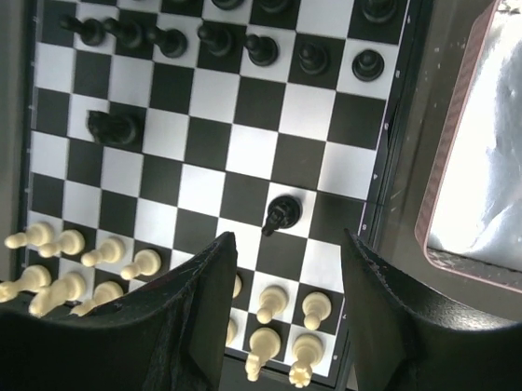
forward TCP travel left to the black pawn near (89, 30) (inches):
7.4
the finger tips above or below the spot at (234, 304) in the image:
above
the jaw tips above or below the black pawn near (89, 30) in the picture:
below
